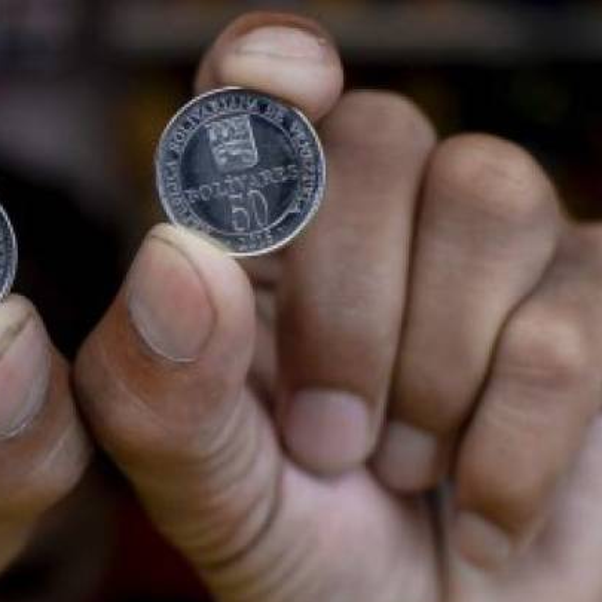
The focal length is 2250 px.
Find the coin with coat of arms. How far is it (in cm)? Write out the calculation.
Position in the image: (241, 170)
Endpoints: (164, 131), (317, 210)
Apparent span = sqrt((317 - 164)^2 + (210 - 131)^2) = 172 px
Physical span: about 2.3 cm
Distance = focal length * physical span / apparent span = 2250 * 2.3 / 172 = 30.1 cm
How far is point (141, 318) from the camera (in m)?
0.278
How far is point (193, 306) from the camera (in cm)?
27.6
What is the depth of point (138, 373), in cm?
28.4
